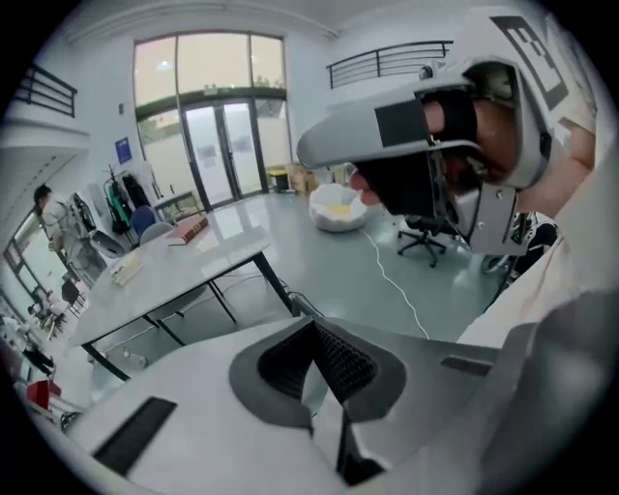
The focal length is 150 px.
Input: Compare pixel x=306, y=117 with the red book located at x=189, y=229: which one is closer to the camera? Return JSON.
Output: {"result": "red book located at x=189, y=229"}
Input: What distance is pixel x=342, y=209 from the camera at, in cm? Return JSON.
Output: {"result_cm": 208.4}
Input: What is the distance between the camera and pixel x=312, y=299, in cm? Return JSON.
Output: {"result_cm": 118.6}
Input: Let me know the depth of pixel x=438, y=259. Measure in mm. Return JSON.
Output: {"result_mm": 1350}
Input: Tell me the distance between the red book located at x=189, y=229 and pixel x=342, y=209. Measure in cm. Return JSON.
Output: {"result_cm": 187.1}
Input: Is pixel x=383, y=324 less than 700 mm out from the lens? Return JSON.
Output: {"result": false}
